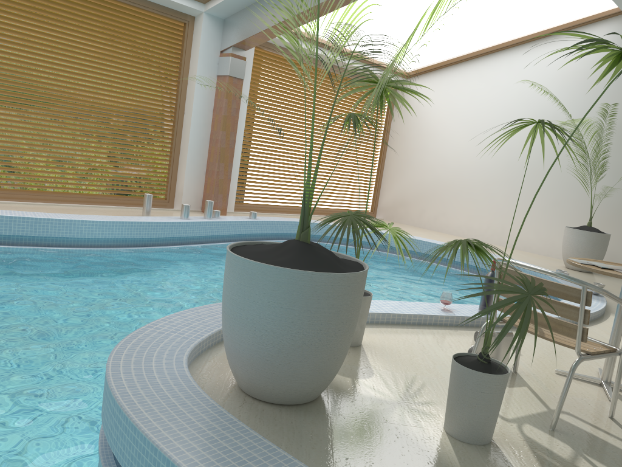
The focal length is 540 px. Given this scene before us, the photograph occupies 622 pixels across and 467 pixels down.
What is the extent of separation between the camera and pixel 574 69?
9.51 meters

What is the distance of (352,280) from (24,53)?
21.9 feet

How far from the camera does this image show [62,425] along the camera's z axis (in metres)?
2.45

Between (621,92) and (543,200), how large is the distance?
84.7 inches

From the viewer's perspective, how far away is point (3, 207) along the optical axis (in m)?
6.46

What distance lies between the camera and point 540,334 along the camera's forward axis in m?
2.87

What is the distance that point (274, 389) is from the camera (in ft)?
7.62

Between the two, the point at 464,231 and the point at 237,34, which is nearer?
the point at 237,34

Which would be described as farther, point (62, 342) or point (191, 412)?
point (62, 342)

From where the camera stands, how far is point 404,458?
2.10m

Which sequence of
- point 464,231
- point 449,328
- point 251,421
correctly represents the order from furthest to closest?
point 464,231 > point 449,328 > point 251,421

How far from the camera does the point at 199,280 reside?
542 cm

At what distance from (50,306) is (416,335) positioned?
2697 mm

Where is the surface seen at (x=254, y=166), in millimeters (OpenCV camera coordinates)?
(-1047, -1240, 10042)

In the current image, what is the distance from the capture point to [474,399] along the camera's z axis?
89.0 inches

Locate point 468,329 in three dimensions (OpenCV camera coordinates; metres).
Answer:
(1.20, 0.73, 4.09)

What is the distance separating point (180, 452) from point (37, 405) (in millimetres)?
1199

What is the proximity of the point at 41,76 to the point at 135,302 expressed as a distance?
442 centimetres

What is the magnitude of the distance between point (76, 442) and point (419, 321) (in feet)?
8.20

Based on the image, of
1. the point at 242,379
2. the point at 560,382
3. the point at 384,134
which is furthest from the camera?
the point at 384,134

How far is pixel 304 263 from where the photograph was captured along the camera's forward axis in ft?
7.55

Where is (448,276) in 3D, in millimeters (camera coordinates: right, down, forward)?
(1982, 617, 7758)

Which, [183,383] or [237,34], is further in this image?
[237,34]
